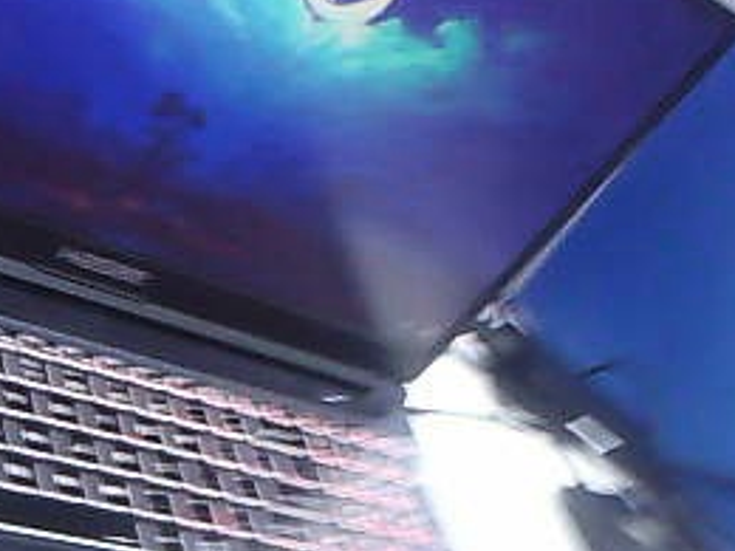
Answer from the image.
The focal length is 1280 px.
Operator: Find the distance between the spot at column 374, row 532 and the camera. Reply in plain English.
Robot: The distance between the lens and the spot at column 374, row 532 is 20.1 inches.
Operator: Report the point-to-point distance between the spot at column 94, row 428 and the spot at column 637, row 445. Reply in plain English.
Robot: A string stretched from the spot at column 94, row 428 to the spot at column 637, row 445 would measure 16.1 inches.
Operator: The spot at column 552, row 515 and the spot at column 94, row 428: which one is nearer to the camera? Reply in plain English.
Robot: Of the two, the spot at column 552, row 515 and the spot at column 94, row 428, the one nearest the camera is the spot at column 94, row 428.
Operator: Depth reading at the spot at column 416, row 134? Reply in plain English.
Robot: Relative to the camera, the spot at column 416, row 134 sits at a depth of 20.3 inches.
